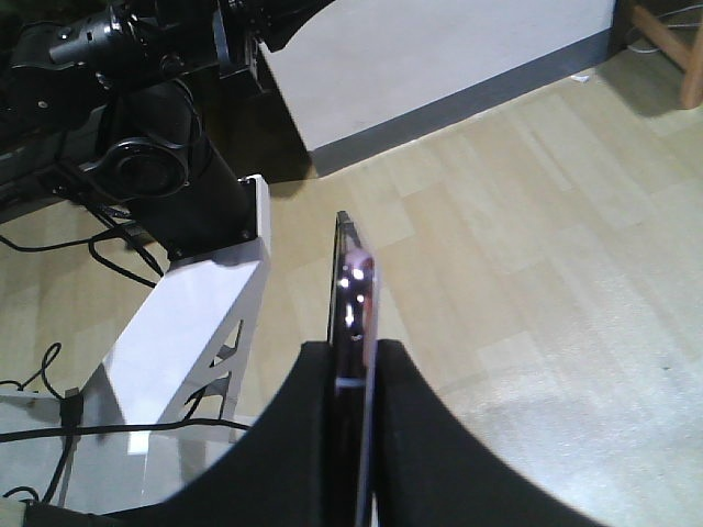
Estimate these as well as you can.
Relative to the camera, the surface at (465, 417) sits at a depth of 1.13 metres.
As for the surface at (677, 85) and the surface at (435, 369), the farther away is the surface at (677, 85).
The surface at (528, 18) appears at a camera distance of 1.41 metres.
From where the picture was taken, the surface at (526, 331) is about 1.21 metres away.
As the crow flies, the surface at (435, 369) to the surface at (528, 18) is 0.93 metres.
